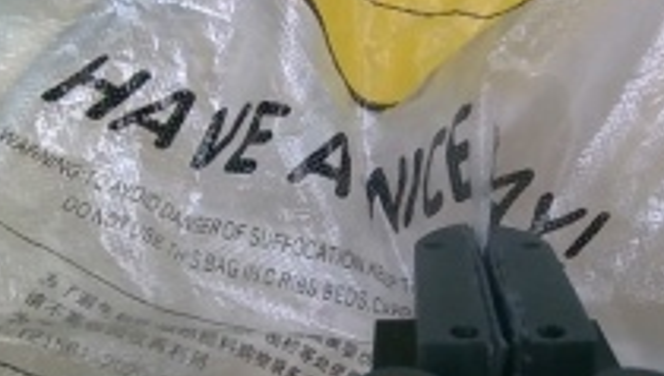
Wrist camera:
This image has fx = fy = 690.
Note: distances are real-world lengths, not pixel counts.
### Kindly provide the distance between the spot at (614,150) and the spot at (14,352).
Estimated: 0.138 m.

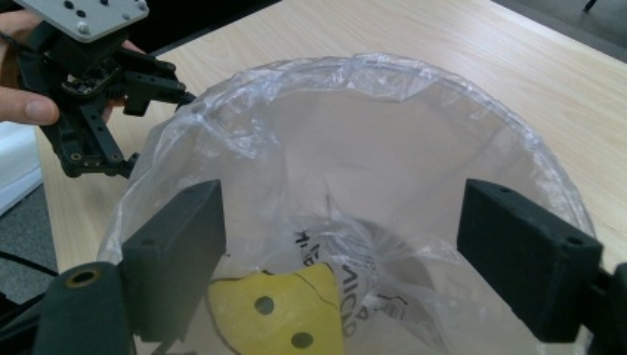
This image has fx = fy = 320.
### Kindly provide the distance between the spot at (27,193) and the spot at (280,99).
Estimated: 1.515 m.

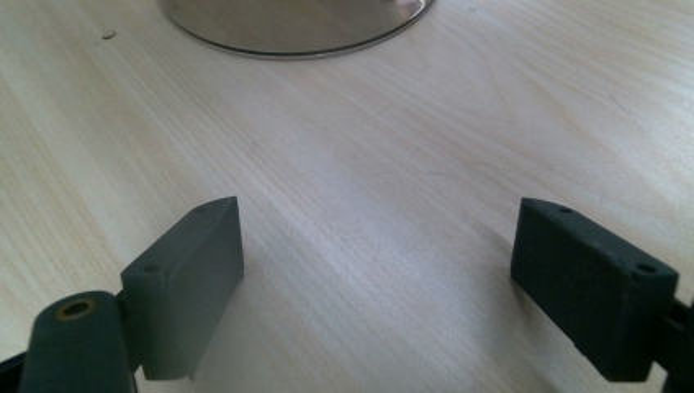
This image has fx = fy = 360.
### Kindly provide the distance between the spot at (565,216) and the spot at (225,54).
Estimated: 0.137 m.

